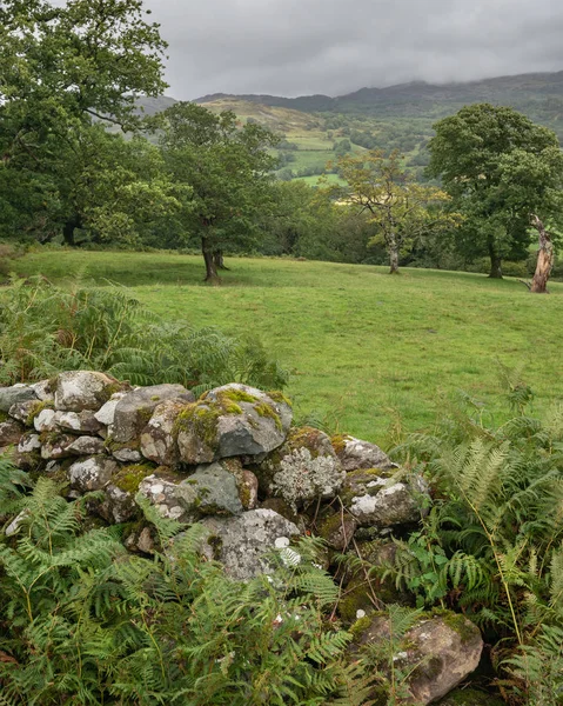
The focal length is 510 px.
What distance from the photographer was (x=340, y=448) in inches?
203

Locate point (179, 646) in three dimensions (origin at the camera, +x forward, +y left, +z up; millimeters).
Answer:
(2855, 572, -1642)

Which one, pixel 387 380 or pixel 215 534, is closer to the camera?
pixel 215 534

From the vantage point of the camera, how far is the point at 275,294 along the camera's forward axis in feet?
87.1

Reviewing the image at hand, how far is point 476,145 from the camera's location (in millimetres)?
45594

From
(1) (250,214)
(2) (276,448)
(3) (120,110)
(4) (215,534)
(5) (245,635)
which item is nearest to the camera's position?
(5) (245,635)

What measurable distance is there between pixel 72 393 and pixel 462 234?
46.5 meters

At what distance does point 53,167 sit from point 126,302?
78.3 ft

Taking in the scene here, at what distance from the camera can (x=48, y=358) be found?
646cm

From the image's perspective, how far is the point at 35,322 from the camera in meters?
7.16

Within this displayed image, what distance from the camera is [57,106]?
78.8 feet

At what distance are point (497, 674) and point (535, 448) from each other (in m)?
2.07

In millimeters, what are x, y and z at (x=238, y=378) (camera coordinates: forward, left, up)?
(7922, 675, -392)

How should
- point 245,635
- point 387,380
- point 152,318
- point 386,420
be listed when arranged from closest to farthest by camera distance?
1. point 245,635
2. point 152,318
3. point 386,420
4. point 387,380

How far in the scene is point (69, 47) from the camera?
26.3m

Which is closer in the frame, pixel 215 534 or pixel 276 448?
pixel 215 534

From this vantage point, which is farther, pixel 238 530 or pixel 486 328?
pixel 486 328

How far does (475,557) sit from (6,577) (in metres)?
3.37

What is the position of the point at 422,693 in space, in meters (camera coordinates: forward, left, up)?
(3.07, -0.85, -2.05)

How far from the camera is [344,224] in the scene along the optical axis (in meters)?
77.6

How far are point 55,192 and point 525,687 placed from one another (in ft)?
97.4

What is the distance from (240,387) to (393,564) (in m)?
2.02

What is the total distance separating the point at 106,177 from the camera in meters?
26.8
